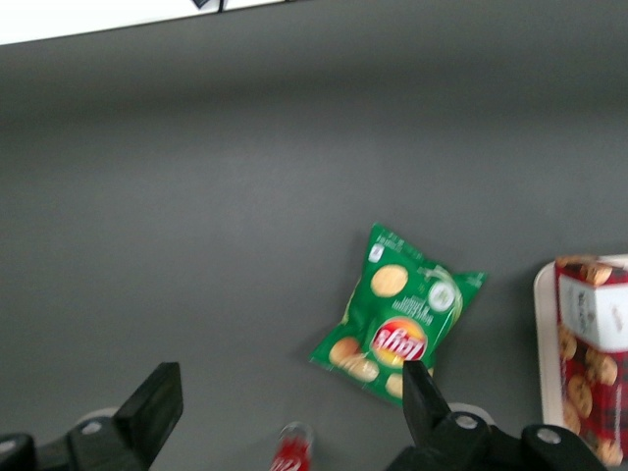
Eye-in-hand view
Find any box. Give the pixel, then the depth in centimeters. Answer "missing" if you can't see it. <594, 354>, 43.4 centimeters
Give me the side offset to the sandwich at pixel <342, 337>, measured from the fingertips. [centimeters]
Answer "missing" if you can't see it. missing
